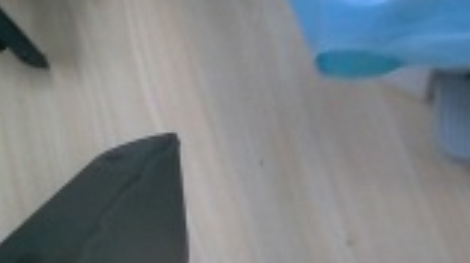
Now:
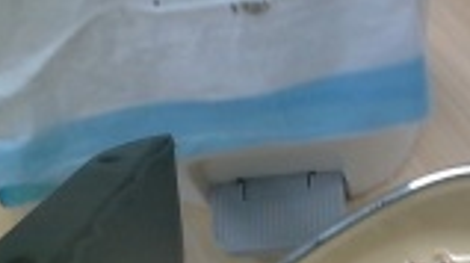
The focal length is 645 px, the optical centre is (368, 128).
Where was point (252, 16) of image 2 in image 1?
out of view
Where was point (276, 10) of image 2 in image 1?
out of view
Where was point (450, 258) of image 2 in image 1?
out of view
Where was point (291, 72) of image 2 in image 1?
out of view
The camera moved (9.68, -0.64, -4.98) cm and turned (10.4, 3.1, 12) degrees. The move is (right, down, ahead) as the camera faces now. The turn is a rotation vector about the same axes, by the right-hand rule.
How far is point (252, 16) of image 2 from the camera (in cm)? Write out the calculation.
Same point in image 1: out of view, so can't triangulate
Estimated depth ≈ 16.4 cm
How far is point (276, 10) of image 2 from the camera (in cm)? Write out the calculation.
Same point in image 1: out of view, so can't triangulate
Estimated depth ≈ 16.3 cm
